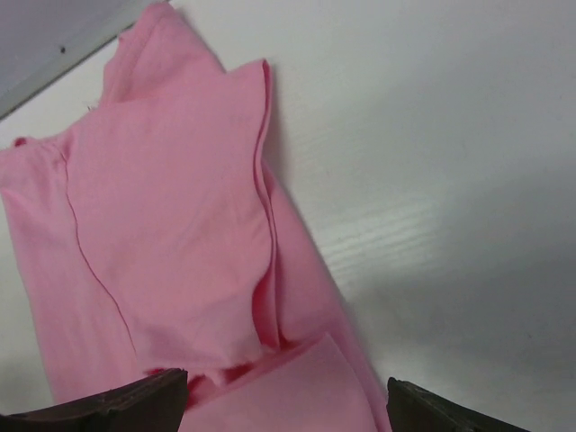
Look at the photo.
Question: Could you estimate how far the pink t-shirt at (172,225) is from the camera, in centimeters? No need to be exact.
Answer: 22 centimeters

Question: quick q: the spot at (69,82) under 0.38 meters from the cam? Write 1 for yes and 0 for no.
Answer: 1

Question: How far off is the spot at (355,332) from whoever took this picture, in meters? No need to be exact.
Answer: 0.18 meters

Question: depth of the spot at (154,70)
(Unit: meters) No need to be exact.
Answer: 0.21 meters

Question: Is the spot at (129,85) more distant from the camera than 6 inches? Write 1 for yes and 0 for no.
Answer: 1

